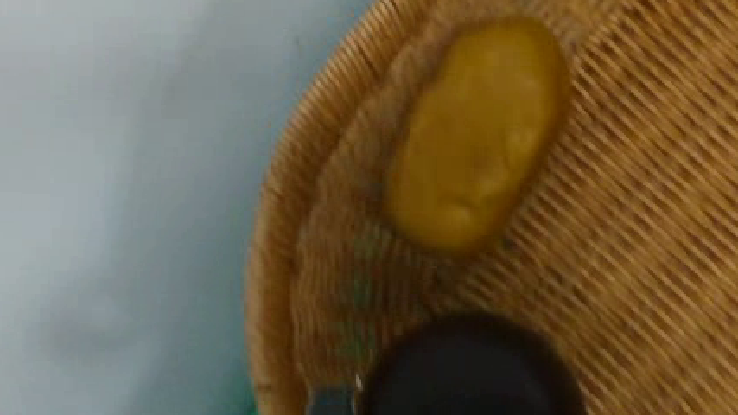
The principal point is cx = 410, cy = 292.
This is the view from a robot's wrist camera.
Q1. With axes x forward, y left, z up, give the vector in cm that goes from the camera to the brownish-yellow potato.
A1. [36.9, -2.6, 6.0]

